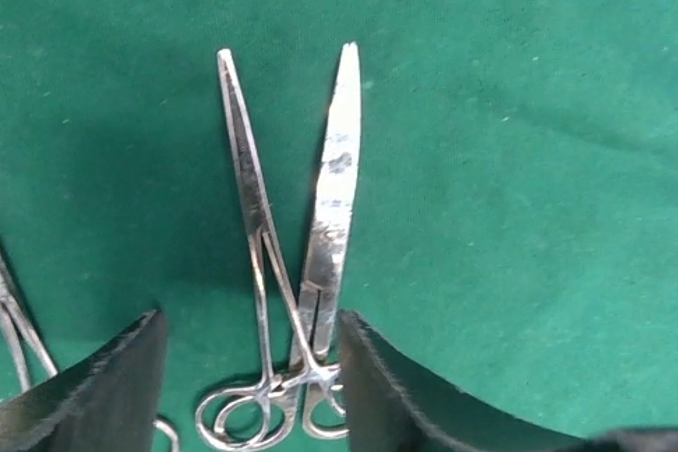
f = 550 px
(1) Along the viewing direction, how far away is the green cloth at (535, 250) in centimeters?
Solution: 16.9 cm.
(2) What's the horizontal offset of the green cloth from the tool tip in this view in centimeters?
Solution: It comes to 8.7 cm right.
